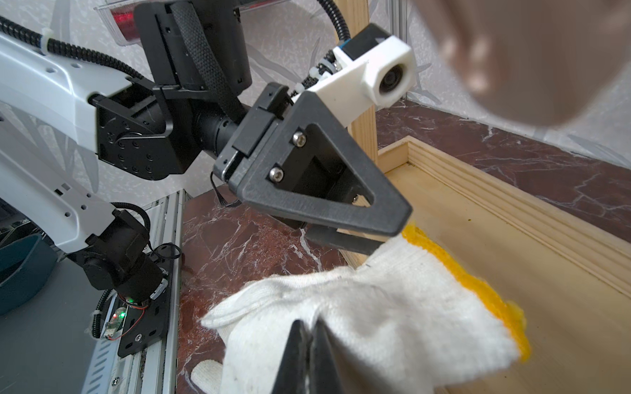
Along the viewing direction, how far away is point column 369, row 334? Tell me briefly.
That's 87 mm.
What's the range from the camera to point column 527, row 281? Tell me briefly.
Approximately 297 mm.
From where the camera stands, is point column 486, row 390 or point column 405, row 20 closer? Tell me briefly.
Looks like point column 486, row 390.
